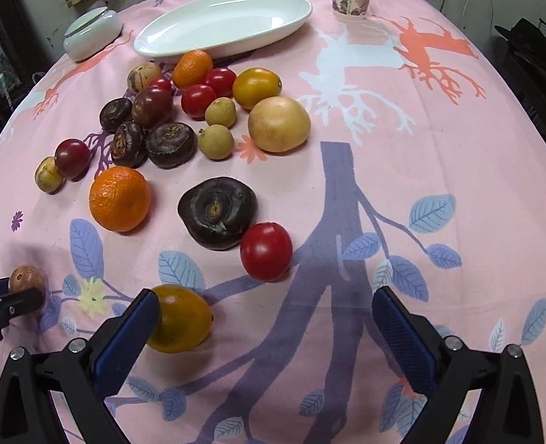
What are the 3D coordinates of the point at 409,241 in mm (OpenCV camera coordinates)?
(90, 13, 152)

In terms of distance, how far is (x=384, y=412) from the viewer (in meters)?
0.107

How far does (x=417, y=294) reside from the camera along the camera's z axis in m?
0.138

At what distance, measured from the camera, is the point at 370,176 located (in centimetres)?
17.4

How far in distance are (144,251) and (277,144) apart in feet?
0.398

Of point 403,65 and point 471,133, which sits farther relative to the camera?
point 403,65

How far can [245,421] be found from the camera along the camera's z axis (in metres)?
0.113

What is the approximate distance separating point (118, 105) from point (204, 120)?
102mm

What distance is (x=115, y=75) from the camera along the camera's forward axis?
274 mm

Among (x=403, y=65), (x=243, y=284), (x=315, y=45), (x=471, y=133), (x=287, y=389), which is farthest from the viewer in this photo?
(x=315, y=45)

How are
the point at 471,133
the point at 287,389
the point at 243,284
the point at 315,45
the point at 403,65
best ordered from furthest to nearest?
the point at 315,45 → the point at 403,65 → the point at 471,133 → the point at 243,284 → the point at 287,389

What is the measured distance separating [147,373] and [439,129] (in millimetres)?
292

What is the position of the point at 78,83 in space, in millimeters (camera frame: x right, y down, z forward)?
(-325, -232, 291)

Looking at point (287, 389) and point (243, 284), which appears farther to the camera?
point (243, 284)

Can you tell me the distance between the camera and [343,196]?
0.170m

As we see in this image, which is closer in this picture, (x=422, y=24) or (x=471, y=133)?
(x=471, y=133)

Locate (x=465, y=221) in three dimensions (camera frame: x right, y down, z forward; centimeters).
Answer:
(14.1, 0.0, 14.9)

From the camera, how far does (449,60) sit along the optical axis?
216mm

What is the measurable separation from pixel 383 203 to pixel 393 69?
0.554 feet

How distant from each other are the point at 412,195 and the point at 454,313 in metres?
0.088

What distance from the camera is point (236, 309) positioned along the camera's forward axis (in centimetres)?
14.5

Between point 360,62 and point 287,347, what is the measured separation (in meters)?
0.276

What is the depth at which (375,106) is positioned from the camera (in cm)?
20.0
